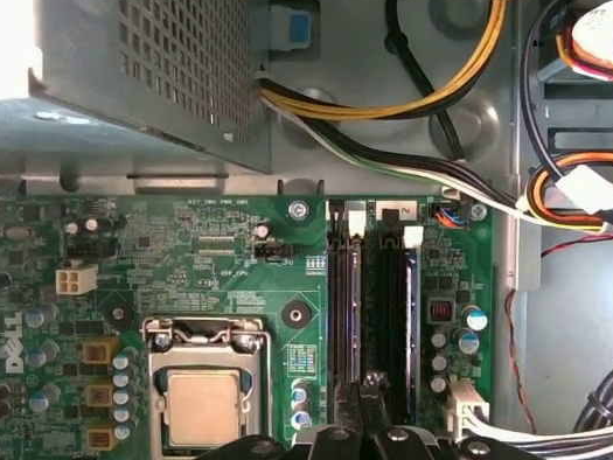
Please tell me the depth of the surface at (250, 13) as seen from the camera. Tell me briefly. 16.0 centimeters, roughly.
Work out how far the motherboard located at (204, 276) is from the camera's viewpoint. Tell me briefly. Depth: 19.5 centimeters.
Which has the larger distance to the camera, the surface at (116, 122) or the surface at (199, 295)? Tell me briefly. the surface at (199, 295)
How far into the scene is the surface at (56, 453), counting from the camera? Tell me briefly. Depth: 20.4 centimeters.
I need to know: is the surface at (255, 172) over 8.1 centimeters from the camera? yes
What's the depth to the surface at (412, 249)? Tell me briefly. 16.9 centimeters, roughly.
